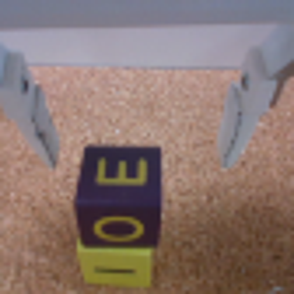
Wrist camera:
* **the dark purple block seen at x=117, y=197 grasp width:** 33 millimetres
* **the small yellow block seen at x=117, y=267 camera depth:** 179 millimetres
* **distance camera to the dark purple block seen at x=117, y=197:** 150 millimetres
